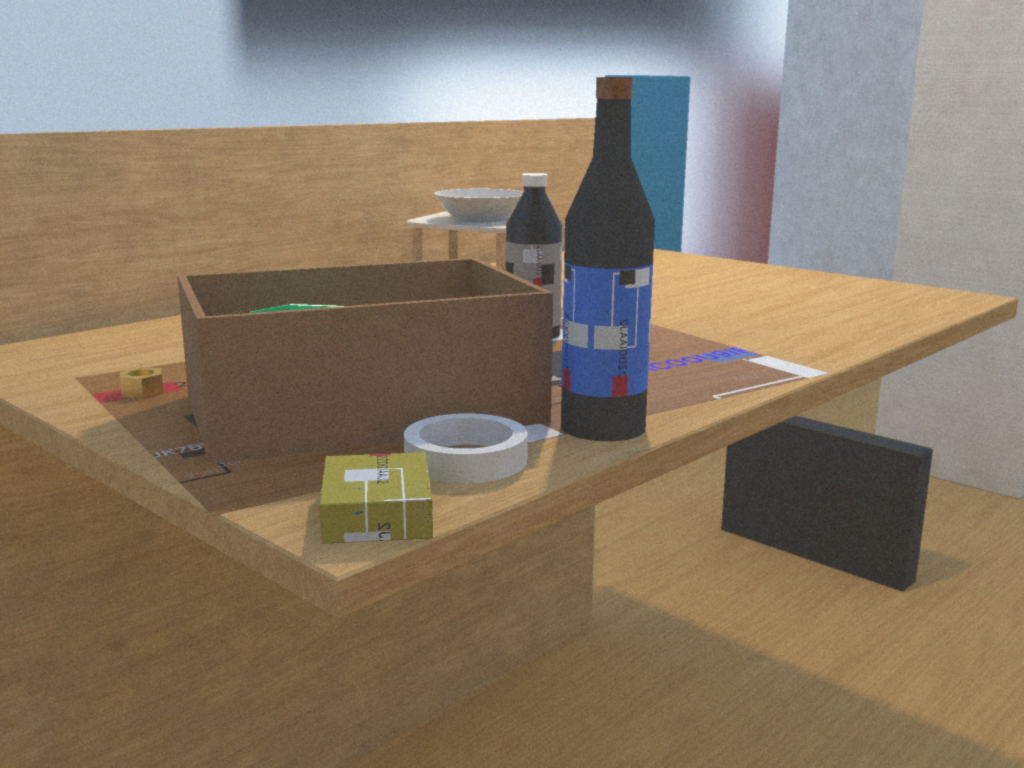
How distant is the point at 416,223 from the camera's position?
1471 millimetres

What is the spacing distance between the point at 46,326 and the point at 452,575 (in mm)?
894

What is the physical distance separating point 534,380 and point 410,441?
0.501 feet

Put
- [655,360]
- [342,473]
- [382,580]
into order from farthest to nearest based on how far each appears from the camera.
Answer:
[655,360] → [342,473] → [382,580]

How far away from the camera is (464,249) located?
5.711 feet

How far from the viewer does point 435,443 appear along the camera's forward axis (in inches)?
33.57

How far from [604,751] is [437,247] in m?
0.94

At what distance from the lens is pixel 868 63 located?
5.07 m

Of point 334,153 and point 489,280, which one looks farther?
point 334,153

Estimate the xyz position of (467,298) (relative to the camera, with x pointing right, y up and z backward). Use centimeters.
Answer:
(-3.8, 7.3, -86.2)

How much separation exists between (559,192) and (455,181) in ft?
0.88

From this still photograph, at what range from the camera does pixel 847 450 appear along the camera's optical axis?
242.8 centimetres

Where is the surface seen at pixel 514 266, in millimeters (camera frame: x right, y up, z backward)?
(3, 139, -1203)

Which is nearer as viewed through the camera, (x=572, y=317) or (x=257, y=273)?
(x=572, y=317)

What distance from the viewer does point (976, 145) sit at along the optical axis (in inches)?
111.56

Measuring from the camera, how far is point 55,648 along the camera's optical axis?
1.34 meters

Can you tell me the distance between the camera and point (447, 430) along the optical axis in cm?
85.7

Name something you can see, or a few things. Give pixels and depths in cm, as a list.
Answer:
- bowl (479, 206): 143.6 cm
- bottle (607, 283): 83.6 cm
